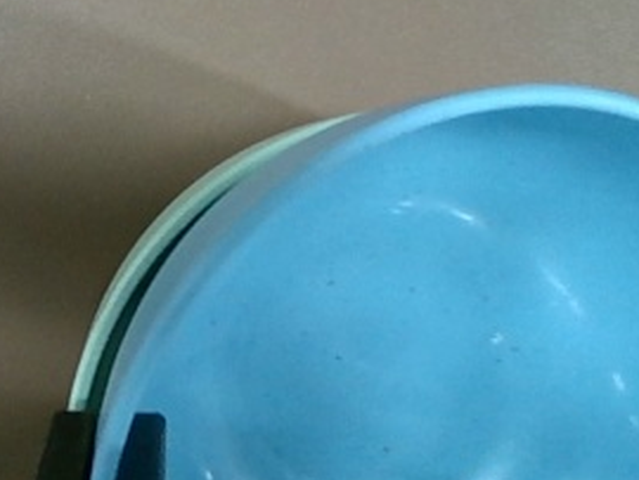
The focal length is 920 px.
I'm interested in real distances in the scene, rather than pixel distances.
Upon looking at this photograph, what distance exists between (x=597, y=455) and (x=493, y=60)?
0.099 metres

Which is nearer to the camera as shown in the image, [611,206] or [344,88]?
[611,206]

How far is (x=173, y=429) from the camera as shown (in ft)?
0.562

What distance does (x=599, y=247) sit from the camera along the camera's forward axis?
18.0cm

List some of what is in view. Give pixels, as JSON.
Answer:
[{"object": "green bowl", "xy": [155, 254]}]

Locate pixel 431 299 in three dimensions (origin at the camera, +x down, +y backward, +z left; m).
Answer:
(0.011, -0.185, -0.021)

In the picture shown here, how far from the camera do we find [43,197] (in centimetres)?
20.9

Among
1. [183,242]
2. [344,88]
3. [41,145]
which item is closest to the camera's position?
[183,242]

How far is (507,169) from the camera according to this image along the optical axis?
17.2 centimetres

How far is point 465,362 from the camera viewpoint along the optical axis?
0.626 feet

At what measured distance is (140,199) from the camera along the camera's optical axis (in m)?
0.217

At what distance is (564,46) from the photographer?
24.6cm

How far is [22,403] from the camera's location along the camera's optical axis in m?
0.221

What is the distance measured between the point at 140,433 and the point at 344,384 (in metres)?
0.048

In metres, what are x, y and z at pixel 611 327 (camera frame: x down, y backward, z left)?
(0.016, -0.186, -0.054)

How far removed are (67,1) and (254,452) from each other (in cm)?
10.5

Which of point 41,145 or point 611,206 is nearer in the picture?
point 611,206

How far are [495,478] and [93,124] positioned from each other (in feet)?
0.374
